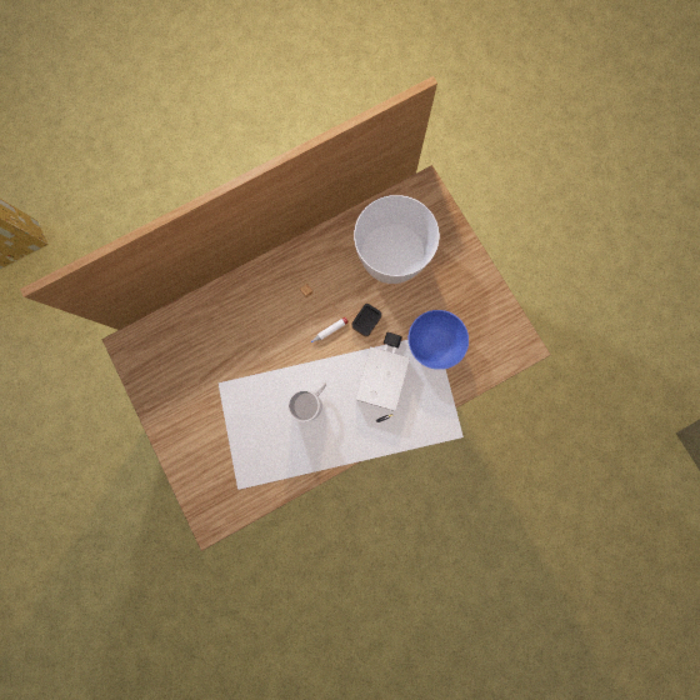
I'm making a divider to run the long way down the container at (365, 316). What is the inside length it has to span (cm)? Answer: 6.0
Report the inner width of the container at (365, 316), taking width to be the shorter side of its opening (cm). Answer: 3.9
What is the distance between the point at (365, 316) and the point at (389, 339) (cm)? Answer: 8.6
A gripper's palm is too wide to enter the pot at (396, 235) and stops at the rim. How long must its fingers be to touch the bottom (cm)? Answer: 11.7
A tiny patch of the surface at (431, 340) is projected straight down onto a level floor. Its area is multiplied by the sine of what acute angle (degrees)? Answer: 90
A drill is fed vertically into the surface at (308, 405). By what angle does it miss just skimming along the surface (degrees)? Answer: 90
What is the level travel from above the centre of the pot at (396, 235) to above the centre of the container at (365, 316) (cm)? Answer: 19.3
